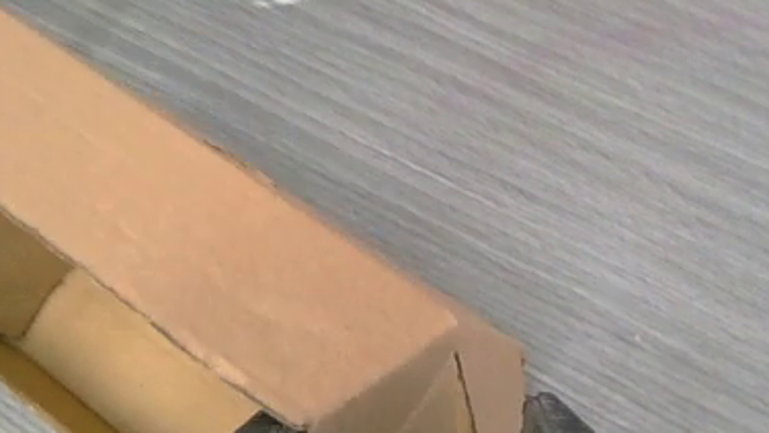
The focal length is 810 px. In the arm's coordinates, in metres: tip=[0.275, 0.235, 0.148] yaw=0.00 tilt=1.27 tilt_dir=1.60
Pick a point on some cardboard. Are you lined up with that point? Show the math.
Cardboard: at (138, 284)
Where the gripper would land if lowered vertically: (420, 406)
Gap right in the image ≈ -0.046 m
Gap up in the image ≈ 0.015 m
Image right, in the arm's axes = (cos(yaw), sin(yaw)) = (cos(0.00), sin(0.00)) = (1.000, 0.000)
Image up, in the arm's axes = (-sin(yaw), cos(yaw)) = (0.000, 1.000)
Move = gap right × image right + gap up × image up = -0.046 × (1.000, 0.000) + 0.015 × (0.000, 1.000) = (-0.046, 0.015) m
Goal = tip + move = (0.275, 0.235) + (-0.046, 0.015) = (0.229, 0.250) m
Distance to move = √((-0.046)² + 0.015²) = 0.048 m
Lined up (within 0.02 m)? 0.048 ≥ 0.02, so no
